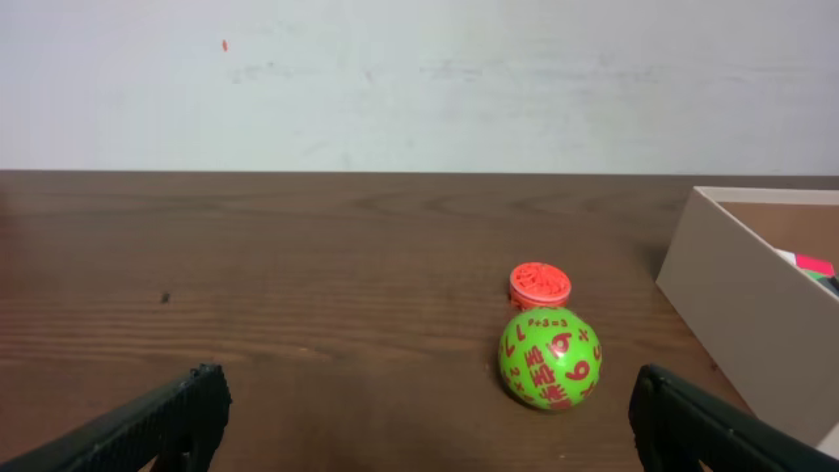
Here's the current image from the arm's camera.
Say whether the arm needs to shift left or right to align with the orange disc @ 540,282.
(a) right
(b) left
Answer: (a) right
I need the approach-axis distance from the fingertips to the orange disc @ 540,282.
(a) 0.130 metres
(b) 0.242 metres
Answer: (b) 0.242 metres
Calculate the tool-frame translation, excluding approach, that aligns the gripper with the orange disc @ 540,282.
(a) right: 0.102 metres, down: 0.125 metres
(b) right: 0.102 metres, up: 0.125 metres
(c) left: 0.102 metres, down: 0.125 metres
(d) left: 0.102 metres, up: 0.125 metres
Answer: (a) right: 0.102 metres, down: 0.125 metres
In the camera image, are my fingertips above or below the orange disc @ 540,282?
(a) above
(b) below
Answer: (b) below
